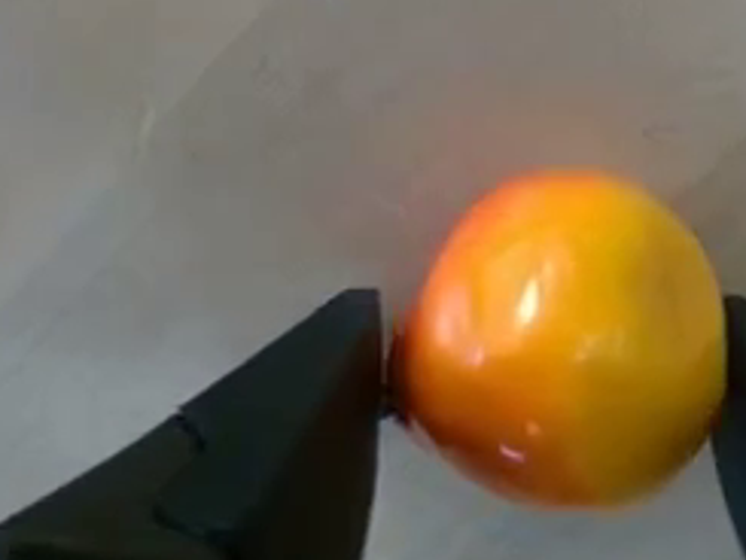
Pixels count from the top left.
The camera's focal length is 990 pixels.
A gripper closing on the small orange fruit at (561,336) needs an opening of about 0.029 meters.
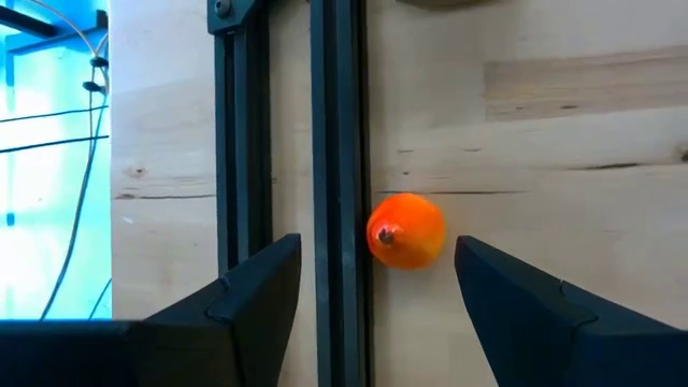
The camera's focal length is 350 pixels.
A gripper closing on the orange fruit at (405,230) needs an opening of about 0.033 meters.
